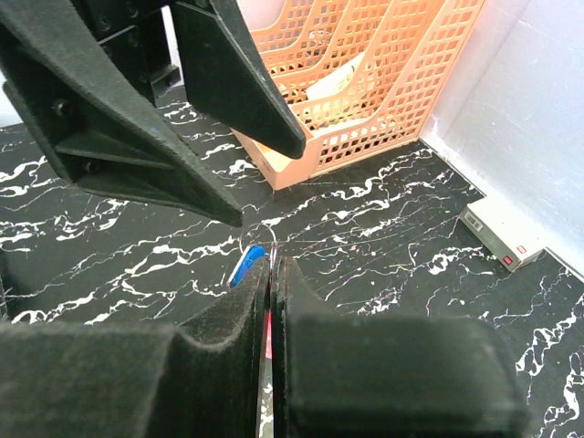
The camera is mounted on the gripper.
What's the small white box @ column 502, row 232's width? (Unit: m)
It's about 0.067 metres across.
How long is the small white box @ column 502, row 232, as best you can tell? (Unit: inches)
Somewhere around 4.5 inches.
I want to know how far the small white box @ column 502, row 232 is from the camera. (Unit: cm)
The depth is 53.0 centimetres.
